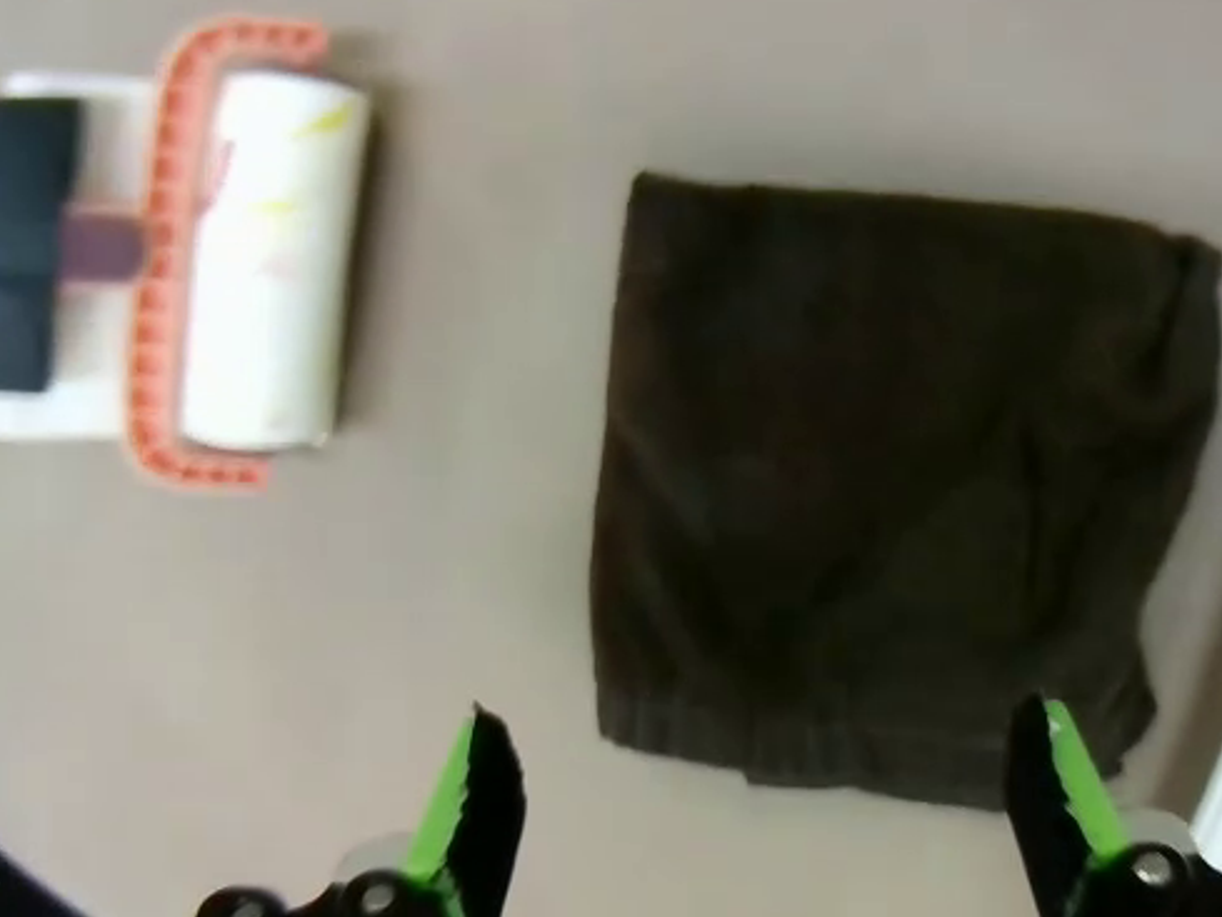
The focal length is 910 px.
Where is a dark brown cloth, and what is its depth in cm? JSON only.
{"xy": [908, 423], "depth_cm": 22.8}
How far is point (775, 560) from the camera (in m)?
0.24
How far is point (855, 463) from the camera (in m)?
0.23
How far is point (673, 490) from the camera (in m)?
0.24
